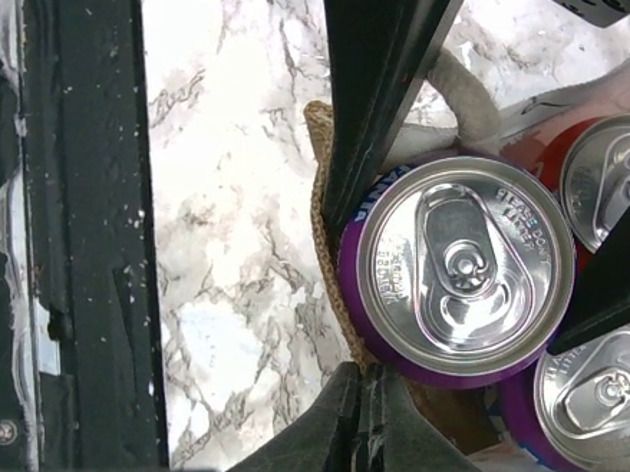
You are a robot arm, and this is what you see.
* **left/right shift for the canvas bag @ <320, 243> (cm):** 1.2 to the left
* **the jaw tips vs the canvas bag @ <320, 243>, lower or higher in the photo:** lower
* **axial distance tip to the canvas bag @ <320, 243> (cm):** 3.0
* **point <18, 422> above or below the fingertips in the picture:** below
